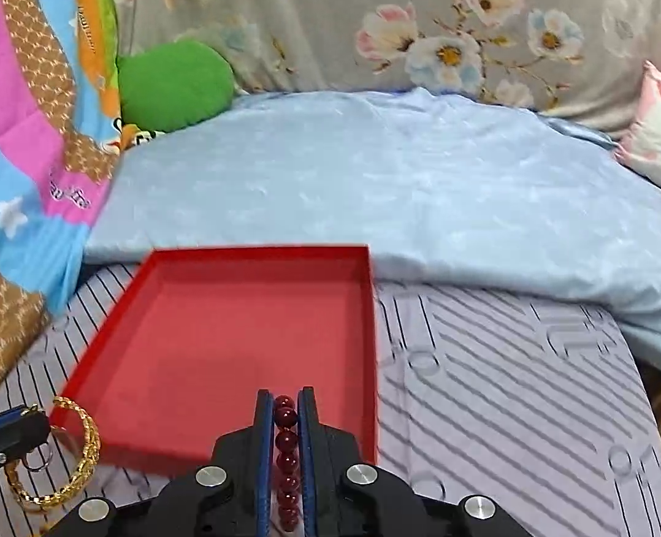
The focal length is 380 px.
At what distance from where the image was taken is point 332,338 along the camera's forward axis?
0.344m

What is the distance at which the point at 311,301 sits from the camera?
15.20 inches

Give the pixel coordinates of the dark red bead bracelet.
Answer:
[286,461]

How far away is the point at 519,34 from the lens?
0.799 metres

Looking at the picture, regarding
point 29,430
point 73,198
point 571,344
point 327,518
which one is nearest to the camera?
point 327,518

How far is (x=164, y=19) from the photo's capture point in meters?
0.875

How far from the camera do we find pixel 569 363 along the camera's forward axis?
0.305m

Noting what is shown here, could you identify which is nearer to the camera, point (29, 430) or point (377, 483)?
point (377, 483)

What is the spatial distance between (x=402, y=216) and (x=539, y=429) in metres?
0.293

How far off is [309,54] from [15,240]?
0.891 m

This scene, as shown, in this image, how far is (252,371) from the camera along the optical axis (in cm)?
31.3

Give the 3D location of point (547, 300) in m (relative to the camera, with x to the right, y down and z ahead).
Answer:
(0.248, 0.030, 0.380)

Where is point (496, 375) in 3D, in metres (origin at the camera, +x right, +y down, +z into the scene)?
(0.147, 0.089, 0.300)

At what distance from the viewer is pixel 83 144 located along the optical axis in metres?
0.597

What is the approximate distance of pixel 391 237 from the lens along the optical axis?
1.380 ft

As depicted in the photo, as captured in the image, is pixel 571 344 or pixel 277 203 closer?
pixel 571 344

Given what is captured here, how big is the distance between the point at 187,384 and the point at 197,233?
0.669ft

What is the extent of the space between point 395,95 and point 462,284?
77.1cm
